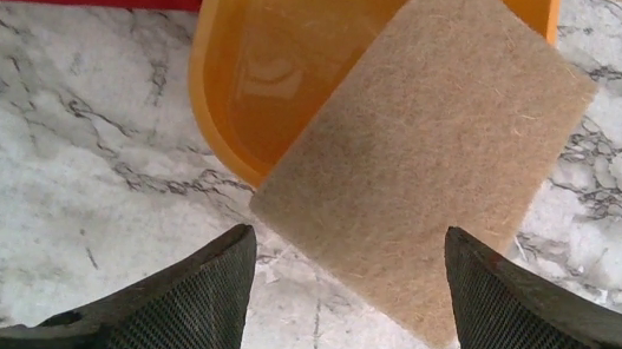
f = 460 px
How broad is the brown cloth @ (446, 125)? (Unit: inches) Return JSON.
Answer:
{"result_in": 3.8}
